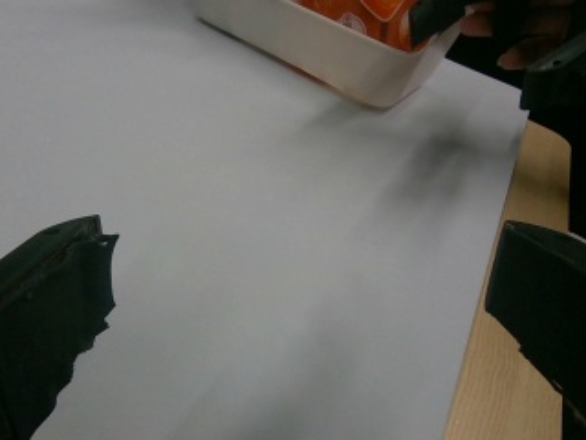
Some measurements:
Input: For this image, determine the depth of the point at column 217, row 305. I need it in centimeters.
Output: 16.5 cm
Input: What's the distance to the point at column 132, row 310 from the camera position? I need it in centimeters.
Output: 15.2 cm
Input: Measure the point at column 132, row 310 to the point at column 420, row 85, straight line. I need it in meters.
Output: 0.325 m
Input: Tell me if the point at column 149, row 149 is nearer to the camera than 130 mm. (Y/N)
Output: N
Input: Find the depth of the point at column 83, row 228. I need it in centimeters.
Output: 8.1 cm
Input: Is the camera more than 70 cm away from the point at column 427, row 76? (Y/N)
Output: N
